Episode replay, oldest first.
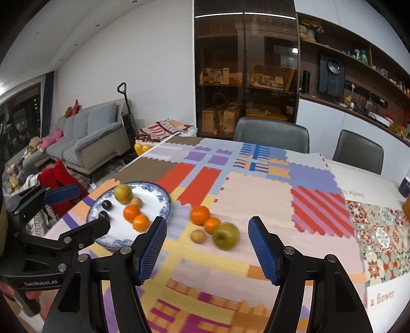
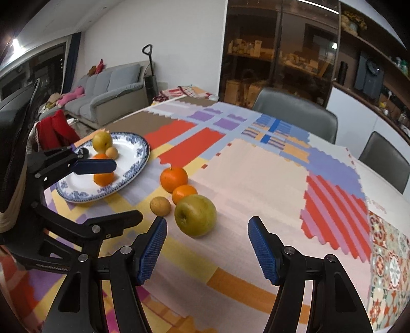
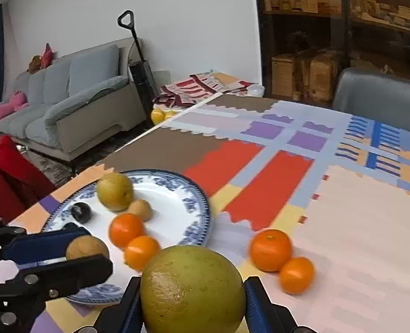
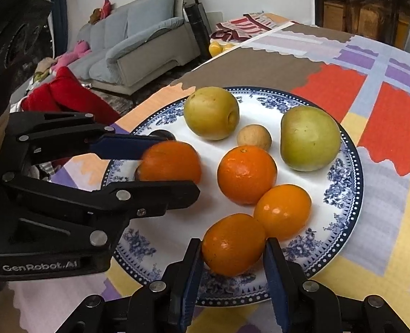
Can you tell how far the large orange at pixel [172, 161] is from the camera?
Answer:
It's roughly 0.14 metres from the lens.
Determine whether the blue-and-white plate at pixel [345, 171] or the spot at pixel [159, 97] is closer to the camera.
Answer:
It's the blue-and-white plate at pixel [345, 171].
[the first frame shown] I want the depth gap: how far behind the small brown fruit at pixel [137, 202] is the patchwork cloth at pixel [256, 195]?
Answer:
Around 0.05 metres deeper.
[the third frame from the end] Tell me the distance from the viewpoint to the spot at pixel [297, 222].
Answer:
Roughly 0.21 metres.
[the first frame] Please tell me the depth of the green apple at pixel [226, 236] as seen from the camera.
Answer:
Maybe 0.24 metres.
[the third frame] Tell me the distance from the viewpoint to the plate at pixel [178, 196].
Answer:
I'd say 0.33 metres.
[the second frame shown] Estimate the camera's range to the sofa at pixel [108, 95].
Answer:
1.35 metres.
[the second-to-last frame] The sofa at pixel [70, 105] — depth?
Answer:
The camera is 1.63 metres from the sofa at pixel [70, 105].
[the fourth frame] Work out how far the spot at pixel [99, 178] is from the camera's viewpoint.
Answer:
0.22 metres, roughly.
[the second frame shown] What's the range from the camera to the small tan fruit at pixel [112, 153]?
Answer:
About 0.27 metres.
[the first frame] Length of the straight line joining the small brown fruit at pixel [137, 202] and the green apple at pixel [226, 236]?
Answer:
I'd say 0.22 metres.
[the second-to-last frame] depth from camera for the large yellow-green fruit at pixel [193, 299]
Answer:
About 0.09 metres.
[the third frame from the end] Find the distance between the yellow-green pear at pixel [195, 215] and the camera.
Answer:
It's about 0.16 metres away.
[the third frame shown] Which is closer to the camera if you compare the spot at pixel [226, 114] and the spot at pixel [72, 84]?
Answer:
Pretty sure it's the spot at pixel [226, 114].
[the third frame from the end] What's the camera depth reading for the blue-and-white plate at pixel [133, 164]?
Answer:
Looks like 0.26 metres.
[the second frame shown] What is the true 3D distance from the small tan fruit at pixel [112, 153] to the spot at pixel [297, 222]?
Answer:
Roughly 0.35 metres.
